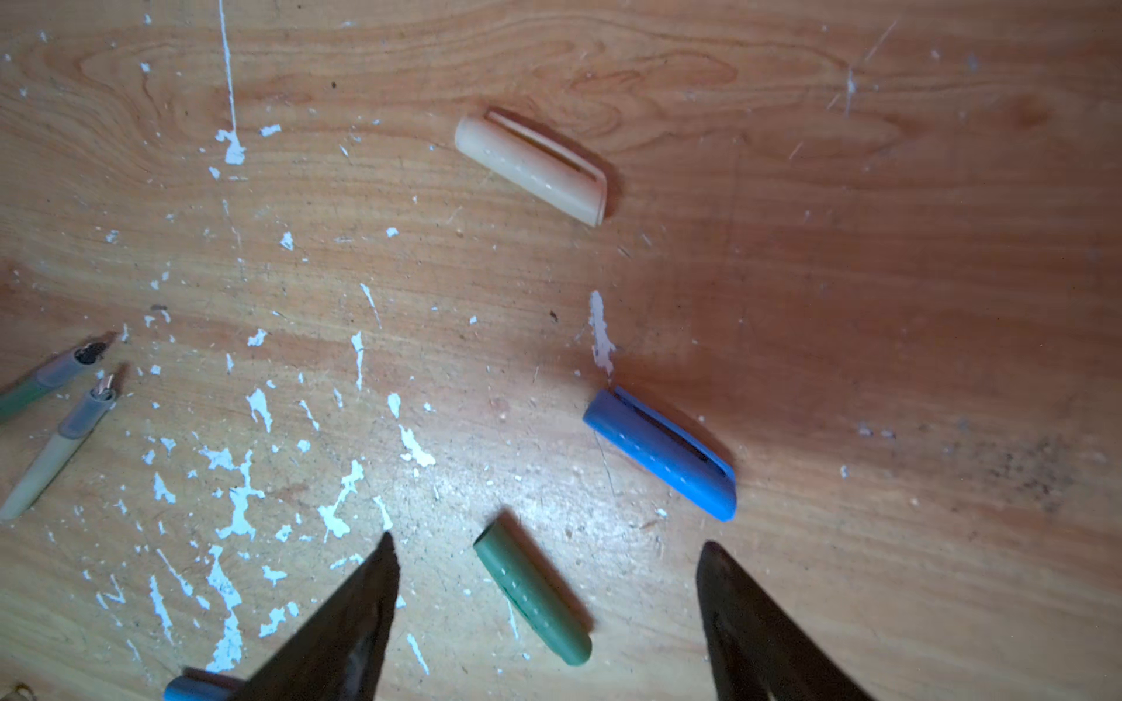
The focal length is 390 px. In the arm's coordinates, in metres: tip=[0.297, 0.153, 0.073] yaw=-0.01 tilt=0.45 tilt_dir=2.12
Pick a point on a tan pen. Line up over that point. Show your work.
Tan pen: at (95, 402)
Where the gripper would land: (581, 464)
Error right in the picture ~ -0.238 m
Error up in the picture ~ 0.013 m
Picture right, in the arm's axes = (cos(yaw), sin(yaw)) = (cos(-0.01), sin(-0.01)) = (1.000, -0.010)
Picture up, in the arm's axes = (-sin(yaw), cos(yaw)) = (0.010, 1.000)
Move = error right * picture right + error up * picture up = -0.238 * (1.000, -0.010) + 0.013 * (0.010, 1.000) = (-0.238, 0.015) m
New position = tip + move = (0.297, 0.153) + (-0.238, 0.015) = (0.059, 0.168) m
Distance to move = sqrt((-0.238)**2 + 0.015**2) = 0.238 m
Already lined up (within 0.02 m)? 0.238 >= 0.02, so no
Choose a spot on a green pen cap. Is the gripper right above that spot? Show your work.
Green pen cap: at (516, 575)
Where the gripper would land: (581, 464)
Error right in the picture ~ -0.023 m
Error up in the picture ~ -0.038 m
Picture right, in the arm's axes = (cos(yaw), sin(yaw)) = (cos(-0.01), sin(-0.01)) = (1.000, -0.010)
Picture up, in the arm's axes = (-sin(yaw), cos(yaw)) = (0.010, 1.000)
Move = error right * picture right + error up * picture up = -0.023 * (1.000, -0.010) + (-0.038) * (0.010, 1.000) = (-0.023, -0.038) m
New position = tip + move = (0.297, 0.153) + (-0.023, -0.038) = (0.274, 0.115) m
Distance to move = sqrt((-0.023)**2 + (-0.038)**2) = 0.044 m
Lined up (within 0.02 m)? 0.044 >= 0.02, so no
